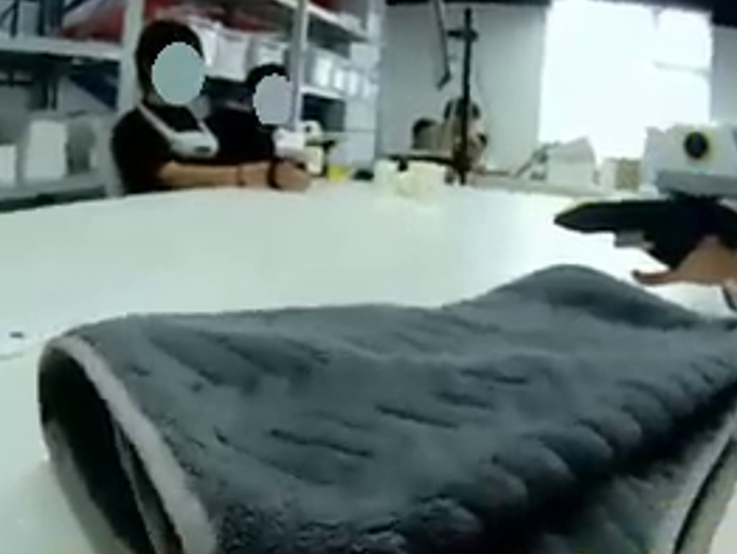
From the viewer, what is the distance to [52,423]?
17.6cm

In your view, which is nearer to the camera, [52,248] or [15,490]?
[15,490]

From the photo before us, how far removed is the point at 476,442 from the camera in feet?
0.515

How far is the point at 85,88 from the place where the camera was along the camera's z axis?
8.863ft

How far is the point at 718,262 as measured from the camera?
0.451 m

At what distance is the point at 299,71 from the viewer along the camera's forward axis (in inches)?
140.30

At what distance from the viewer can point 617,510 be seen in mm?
163

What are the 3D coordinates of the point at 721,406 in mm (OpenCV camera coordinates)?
(163, 58, 236)

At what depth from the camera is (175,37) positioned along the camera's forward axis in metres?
1.733

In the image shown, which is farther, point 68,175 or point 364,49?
point 364,49

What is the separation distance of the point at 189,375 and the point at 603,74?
5909 mm

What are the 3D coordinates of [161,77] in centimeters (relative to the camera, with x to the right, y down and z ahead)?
(-62.5, -61.3, 167.1)

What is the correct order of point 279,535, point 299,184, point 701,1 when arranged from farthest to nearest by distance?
1. point 701,1
2. point 299,184
3. point 279,535

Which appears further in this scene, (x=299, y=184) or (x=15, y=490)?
(x=299, y=184)

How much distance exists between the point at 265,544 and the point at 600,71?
234.75 inches

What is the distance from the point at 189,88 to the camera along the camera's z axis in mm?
1741

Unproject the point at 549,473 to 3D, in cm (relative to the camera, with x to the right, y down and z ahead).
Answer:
(5.0, 5.4, 15.2)

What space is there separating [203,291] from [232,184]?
3.595 ft

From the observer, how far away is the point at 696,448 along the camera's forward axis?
0.205 m

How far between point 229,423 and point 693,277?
0.459 metres

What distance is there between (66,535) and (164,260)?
438 mm

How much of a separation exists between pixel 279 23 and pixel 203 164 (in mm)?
2881

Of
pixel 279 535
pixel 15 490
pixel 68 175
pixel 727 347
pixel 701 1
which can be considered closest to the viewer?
pixel 279 535
